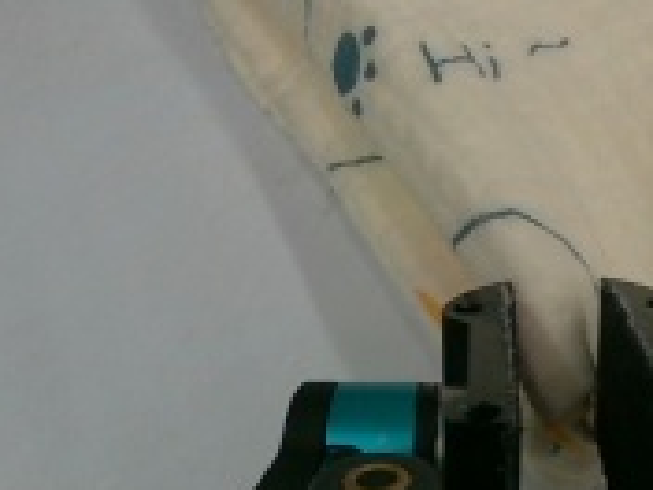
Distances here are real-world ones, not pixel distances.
> How far would I have to move to get from the spot at (554, 64) to the spot at (42, 361) in a straight line? Tell me briefly.
Just about 11.3 cm.
> Depth reading at the spot at (202, 35)? Tell me briefly.
21.2 cm.
> What's the additional depth of the spot at (554, 64) compared with the spot at (591, 343)? Tell me briefly.
The spot at (554, 64) sits 4.2 cm further back.
> Between the spot at (42, 361) and the spot at (46, 94), how much farther out is the latter? Tell me briefly.
by 5.4 cm
> How far is the spot at (46, 94) from the spot at (202, 35)? Tell me briefly.
Best guess: 4.3 cm.
> What's the z-distance of the spot at (250, 79) from the camera? Tell me briefly.
It's roughly 19.2 cm from the lens.
> Is the camera more than 7 cm away from the spot at (502, 183)? (yes/no)
yes
